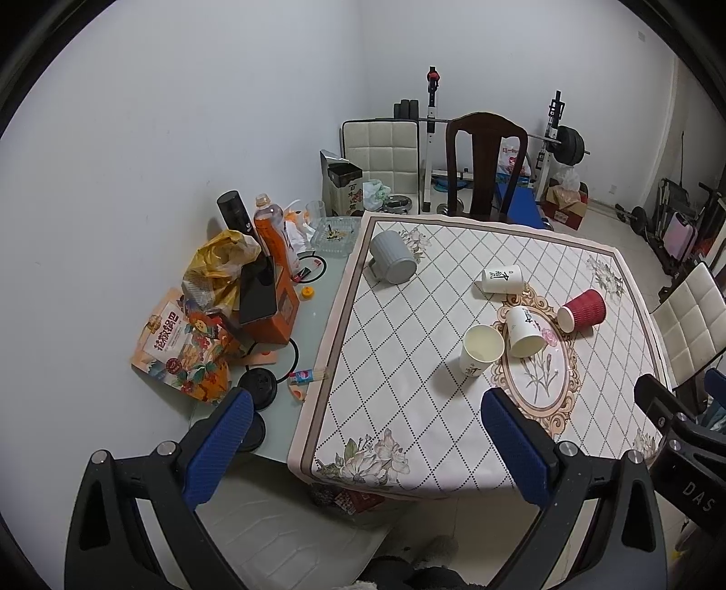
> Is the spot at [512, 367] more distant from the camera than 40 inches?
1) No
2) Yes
1
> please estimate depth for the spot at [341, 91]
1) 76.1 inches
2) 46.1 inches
2
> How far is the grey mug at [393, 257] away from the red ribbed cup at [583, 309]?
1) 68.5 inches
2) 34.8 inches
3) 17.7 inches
3
